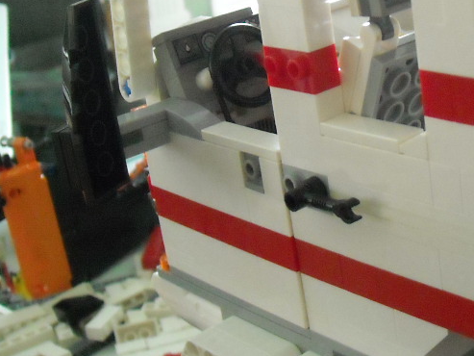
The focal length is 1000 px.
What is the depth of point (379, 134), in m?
0.214
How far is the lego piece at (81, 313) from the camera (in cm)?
56.8
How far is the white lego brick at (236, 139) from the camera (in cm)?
25.0
